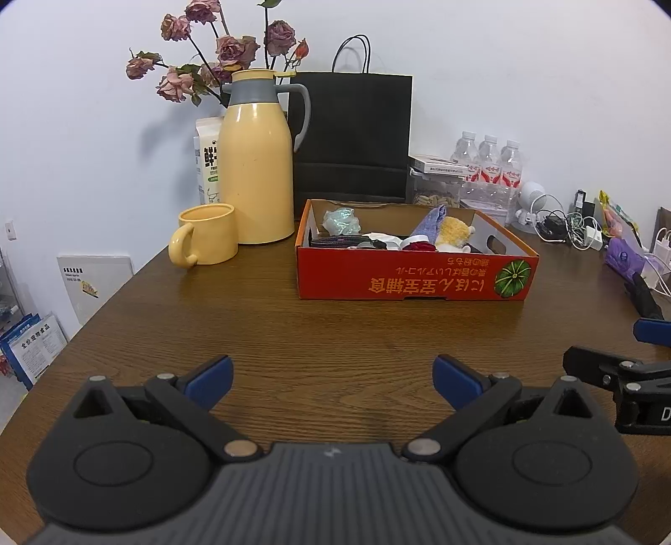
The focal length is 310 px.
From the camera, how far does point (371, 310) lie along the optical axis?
1.219 ft

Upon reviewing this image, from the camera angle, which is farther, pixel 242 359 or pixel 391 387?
pixel 242 359

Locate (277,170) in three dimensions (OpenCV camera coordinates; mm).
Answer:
(-95, -186, 505)

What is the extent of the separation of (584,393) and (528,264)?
1.154ft

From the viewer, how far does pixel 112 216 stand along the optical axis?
0.801 meters

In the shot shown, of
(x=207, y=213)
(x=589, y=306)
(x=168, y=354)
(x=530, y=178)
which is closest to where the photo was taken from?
(x=168, y=354)

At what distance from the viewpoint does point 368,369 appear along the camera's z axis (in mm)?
283

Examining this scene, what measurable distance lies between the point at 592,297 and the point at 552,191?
446 mm

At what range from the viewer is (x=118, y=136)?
68.3cm

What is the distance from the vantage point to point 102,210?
79.2cm

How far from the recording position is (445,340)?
1.049 feet

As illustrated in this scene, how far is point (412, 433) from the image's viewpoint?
219 millimetres

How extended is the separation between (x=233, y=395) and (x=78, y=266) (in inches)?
42.61

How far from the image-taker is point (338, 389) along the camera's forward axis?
261 mm

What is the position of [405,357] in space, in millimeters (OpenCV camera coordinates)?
(71, 77, 298)

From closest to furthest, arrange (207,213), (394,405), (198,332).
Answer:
(394,405)
(198,332)
(207,213)

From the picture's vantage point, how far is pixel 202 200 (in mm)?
605

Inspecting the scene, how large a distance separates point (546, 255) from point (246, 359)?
2.042 ft

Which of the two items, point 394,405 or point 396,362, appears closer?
point 394,405

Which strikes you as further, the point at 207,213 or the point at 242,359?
the point at 207,213

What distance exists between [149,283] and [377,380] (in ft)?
1.176

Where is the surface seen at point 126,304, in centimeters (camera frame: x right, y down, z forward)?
(-28.5, 3.4, 36.2)

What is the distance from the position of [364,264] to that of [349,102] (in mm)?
396
